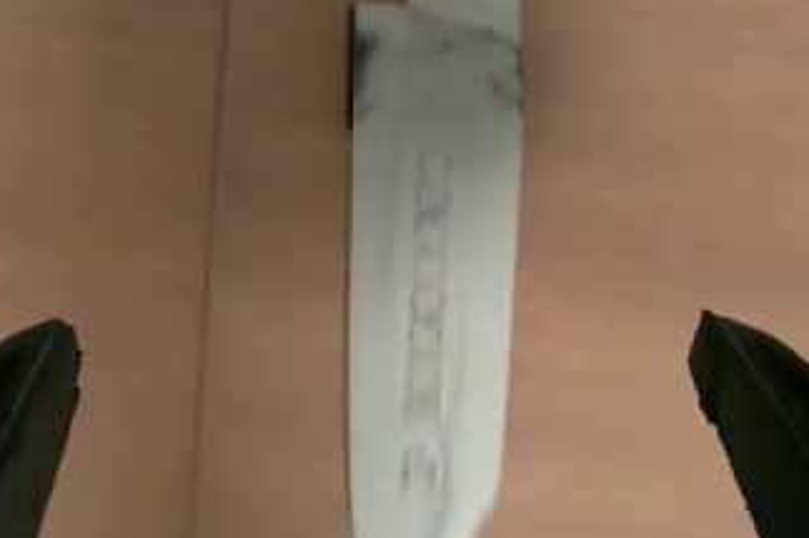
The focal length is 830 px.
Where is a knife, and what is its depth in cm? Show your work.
Location: (429, 286)
Edge pixels: (351, 265), (514, 267)
Size in the image = √((514 − 351)² + (267 − 265)²) = 163 px
Actual size ≈ 4.3 cm
Depth = focal length × actual size / size in the image = 830 × 4.3 / 163 = 21.9 cm
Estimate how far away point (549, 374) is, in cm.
22.3
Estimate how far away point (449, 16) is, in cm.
20.7
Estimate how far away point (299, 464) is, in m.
0.224
